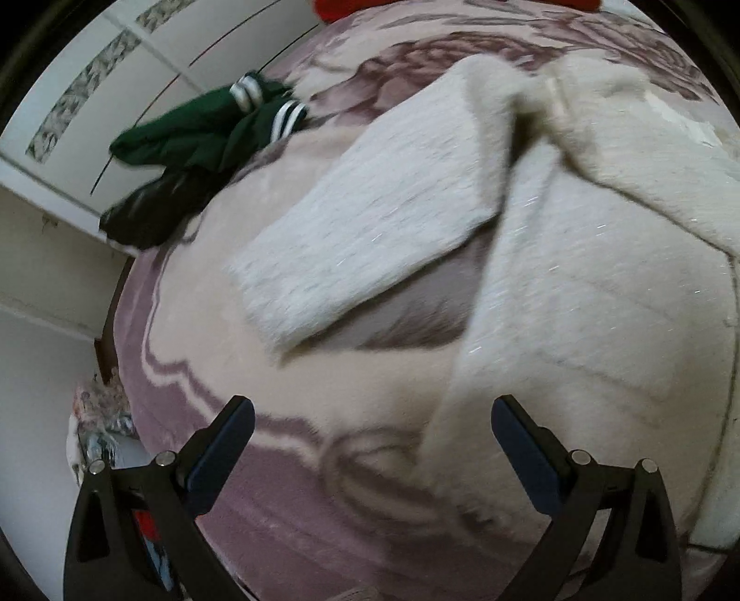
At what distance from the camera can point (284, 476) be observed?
0.183 meters

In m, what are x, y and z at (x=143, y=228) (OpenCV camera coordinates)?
(-0.394, -0.130, 0.373)

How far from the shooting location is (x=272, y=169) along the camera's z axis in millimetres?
323

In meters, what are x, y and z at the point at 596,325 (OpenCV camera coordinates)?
(0.132, 0.013, 0.128)

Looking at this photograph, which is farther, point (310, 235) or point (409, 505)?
point (310, 235)

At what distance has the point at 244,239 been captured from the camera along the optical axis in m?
0.294

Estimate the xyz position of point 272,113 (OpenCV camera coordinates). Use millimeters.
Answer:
(-141, -274, 335)

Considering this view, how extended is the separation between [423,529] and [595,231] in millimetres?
225

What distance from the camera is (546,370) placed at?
13.4 centimetres

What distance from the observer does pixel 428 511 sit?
14.2cm

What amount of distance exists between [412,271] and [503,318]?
68 millimetres

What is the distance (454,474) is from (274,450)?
0.136 m

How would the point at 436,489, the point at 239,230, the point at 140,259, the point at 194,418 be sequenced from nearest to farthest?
the point at 436,489 < the point at 194,418 < the point at 239,230 < the point at 140,259

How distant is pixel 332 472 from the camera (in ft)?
0.566

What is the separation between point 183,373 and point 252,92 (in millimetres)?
403

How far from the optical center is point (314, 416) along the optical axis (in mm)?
191

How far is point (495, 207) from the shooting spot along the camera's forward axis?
0.179 m

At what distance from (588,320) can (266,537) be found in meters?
0.288

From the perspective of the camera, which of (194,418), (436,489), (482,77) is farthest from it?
(194,418)

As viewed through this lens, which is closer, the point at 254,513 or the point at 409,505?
the point at 409,505

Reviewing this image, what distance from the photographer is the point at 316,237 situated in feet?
0.679

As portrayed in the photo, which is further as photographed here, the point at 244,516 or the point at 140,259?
the point at 140,259

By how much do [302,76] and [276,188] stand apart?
1.229ft
